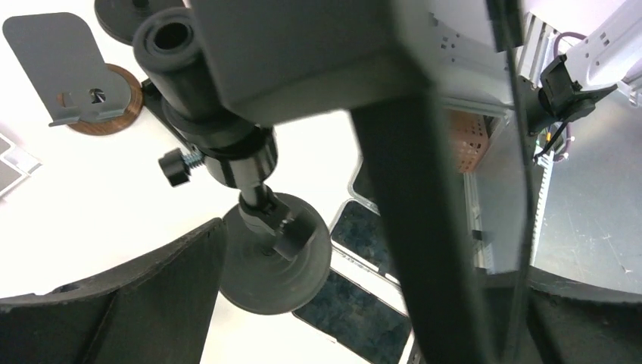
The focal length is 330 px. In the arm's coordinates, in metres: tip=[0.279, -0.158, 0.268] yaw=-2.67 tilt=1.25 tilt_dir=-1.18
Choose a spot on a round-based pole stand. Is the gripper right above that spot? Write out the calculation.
Round-based pole stand: pixel (116, 26)
Going straight down, the gripper lands at: (271, 275)
Gap right in the image ≈ -0.216 m
Gap up in the image ≈ 0.305 m
Image right, in the arm's axes = (cos(yaw), sin(yaw)) = (cos(-2.67), sin(-2.67)) = (-0.891, -0.454)
Image up, in the arm's axes = (-sin(yaw), cos(yaw)) = (0.454, -0.891)
Move = gap right × image right + gap up × image up = -0.216 × (-0.891, -0.454) + 0.305 × (0.454, -0.891) = (0.331, -0.174) m
New position = tip + move = (0.279, -0.158) + (0.331, -0.174) = (0.610, -0.332) m
Distance to move = √(0.331² + (-0.174)²) = 0.374 m
Lined up (within 0.02 m)? 0.374 ≥ 0.02, so no
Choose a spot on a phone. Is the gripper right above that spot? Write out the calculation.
Phone: pixel (344, 311)
Going straight down, the gripper lands at: (271, 275)
Gap right in the image ≈ 0.087 m
Gap up in the image ≈ -0.041 m
Image right, in the arm's axes = (cos(yaw), sin(yaw)) = (cos(-2.67), sin(-2.67)) = (-0.891, -0.454)
Image up, in the arm's axes = (-sin(yaw), cos(yaw)) = (0.454, -0.891)
Move = gap right × image right + gap up × image up = 0.087 × (-0.891, -0.454) + (-0.041) × (0.454, -0.891) = (-0.096, -0.003) m
New position = tip + move = (0.279, -0.158) + (-0.096, -0.003) = (0.183, -0.161) m
Distance to move = √((-0.096)² + (-0.003)²) = 0.096 m
Lined up (within 0.02 m)? 0.096 ≥ 0.02, so no
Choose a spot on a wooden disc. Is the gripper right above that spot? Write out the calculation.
Wooden disc: pixel (116, 124)
Going straight down, the gripper lands at: (271, 275)
Gap right in the image ≈ -0.191 m
Gap up in the image ≈ 0.166 m
Image right, in the arm's axes = (cos(yaw), sin(yaw)) = (cos(-2.67), sin(-2.67)) = (-0.891, -0.454)
Image up, in the arm's axes = (-sin(yaw), cos(yaw)) = (0.454, -0.891)
Move = gap right × image right + gap up × image up = -0.191 × (-0.891, -0.454) + 0.166 × (0.454, -0.891) = (0.246, -0.061) m
New position = tip + move = (0.279, -0.158) + (0.246, -0.061) = (0.525, -0.219) m
Distance to move = √(0.246² + (-0.061)²) = 0.253 m
Lined up (within 0.02 m)? 0.253 ≥ 0.02, so no
